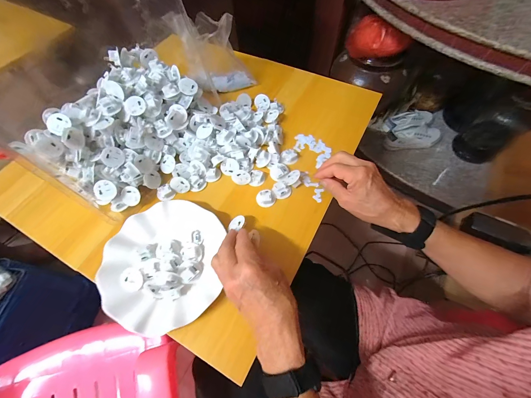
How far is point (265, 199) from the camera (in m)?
0.409
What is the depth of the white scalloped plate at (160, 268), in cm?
36.3
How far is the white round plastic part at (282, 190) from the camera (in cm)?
42.5
